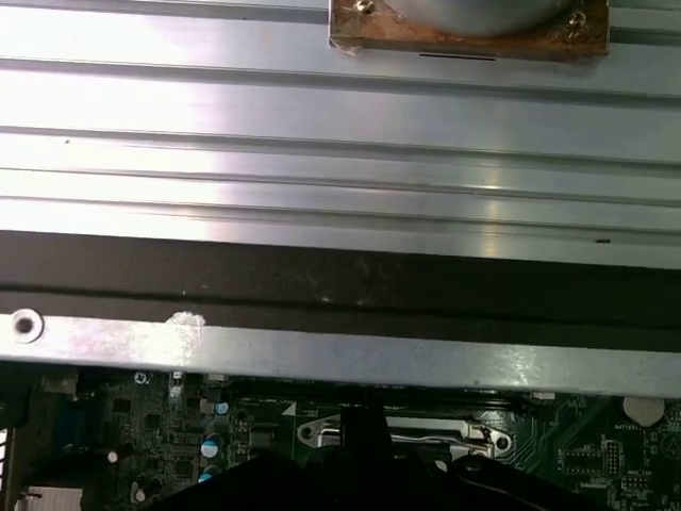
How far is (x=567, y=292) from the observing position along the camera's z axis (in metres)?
0.060

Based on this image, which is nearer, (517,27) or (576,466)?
(576,466)

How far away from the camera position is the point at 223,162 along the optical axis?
0.240 metres

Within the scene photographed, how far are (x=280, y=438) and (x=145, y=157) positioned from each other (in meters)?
0.170

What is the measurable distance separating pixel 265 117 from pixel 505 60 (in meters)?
0.144

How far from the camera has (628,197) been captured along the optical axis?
9.52 inches

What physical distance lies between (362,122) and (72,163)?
16.6cm

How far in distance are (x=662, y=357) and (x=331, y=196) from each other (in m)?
0.194

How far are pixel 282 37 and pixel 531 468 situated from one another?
264 millimetres

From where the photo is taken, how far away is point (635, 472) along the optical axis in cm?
20.2

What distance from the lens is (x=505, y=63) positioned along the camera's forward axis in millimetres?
244

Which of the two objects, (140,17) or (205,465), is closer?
(205,465)

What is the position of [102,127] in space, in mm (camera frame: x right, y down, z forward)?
(-134, -75, 238)

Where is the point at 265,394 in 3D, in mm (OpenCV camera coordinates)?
(-35, 65, 203)

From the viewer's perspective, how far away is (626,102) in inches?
9.63

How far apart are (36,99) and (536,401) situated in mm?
310

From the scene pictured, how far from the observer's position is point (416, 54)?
0.243 meters

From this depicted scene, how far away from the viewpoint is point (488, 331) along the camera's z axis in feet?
0.196

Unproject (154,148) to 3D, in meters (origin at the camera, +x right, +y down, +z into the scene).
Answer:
(-0.105, -0.064, 0.240)

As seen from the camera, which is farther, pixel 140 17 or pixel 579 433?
pixel 140 17

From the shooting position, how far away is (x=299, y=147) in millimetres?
242
